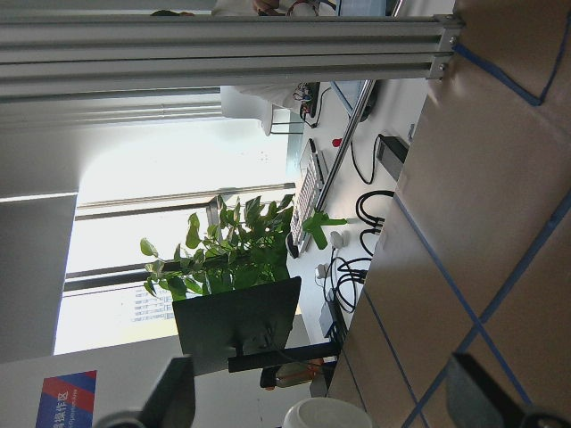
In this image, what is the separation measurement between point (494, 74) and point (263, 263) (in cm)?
276.3

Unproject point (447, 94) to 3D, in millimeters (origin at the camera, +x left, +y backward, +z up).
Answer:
(-190, -494, 143)

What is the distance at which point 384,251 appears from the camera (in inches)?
27.75

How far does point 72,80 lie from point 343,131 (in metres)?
0.720

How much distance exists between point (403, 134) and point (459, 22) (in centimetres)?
31.2

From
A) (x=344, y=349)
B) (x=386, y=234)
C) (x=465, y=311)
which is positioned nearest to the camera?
(x=465, y=311)

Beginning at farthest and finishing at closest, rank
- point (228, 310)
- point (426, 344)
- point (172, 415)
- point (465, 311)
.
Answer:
point (228, 310), point (426, 344), point (465, 311), point (172, 415)

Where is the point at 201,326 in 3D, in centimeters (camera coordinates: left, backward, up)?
(22.0, -106.0, -28.8)

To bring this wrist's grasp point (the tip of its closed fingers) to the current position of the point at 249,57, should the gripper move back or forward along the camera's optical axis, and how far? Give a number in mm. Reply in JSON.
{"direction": "forward", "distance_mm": 254}

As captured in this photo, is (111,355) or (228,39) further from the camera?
(111,355)

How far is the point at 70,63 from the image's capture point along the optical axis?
37.6 cm

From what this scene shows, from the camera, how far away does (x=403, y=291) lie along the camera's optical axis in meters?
0.657

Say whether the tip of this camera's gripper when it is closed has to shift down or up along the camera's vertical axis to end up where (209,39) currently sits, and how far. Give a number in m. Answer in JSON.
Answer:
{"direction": "up", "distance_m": 0.224}

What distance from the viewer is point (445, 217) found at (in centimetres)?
52.7

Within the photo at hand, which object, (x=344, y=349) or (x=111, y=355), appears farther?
(x=111, y=355)

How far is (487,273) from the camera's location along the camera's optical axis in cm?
46.4

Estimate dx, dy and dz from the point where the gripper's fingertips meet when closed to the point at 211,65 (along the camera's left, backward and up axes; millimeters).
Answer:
(86, -248, 204)

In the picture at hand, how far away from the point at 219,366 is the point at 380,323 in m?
0.686

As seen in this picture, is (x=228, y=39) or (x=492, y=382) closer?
(x=492, y=382)

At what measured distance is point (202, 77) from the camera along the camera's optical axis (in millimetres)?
416

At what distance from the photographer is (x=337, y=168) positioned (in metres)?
0.902

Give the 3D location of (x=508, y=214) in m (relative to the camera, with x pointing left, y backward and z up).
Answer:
(-0.226, -0.424, 0.000)

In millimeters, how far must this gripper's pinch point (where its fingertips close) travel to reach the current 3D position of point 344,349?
850

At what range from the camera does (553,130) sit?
361 mm

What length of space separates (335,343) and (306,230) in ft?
1.221

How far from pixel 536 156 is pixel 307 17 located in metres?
0.259

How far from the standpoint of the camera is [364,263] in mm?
913
